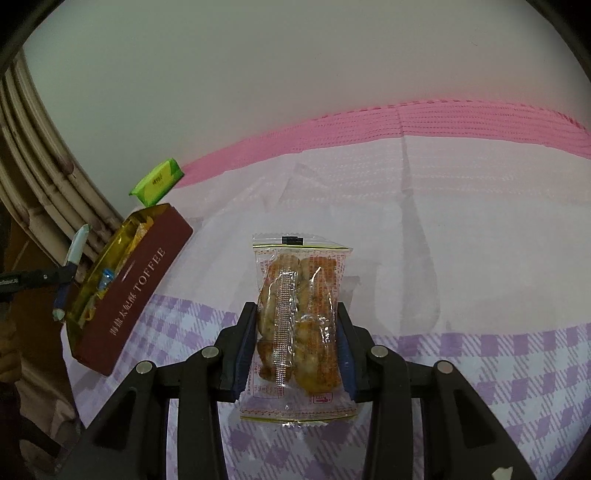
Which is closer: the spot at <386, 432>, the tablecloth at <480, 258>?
From the camera's viewpoint, the closer of the spot at <386, 432> and the tablecloth at <480, 258> is the spot at <386, 432>.
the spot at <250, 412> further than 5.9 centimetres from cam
Yes.
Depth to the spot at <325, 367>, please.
Relative to the camera, the spot at <325, 367> sits at a depth of 8.9 centimetres.
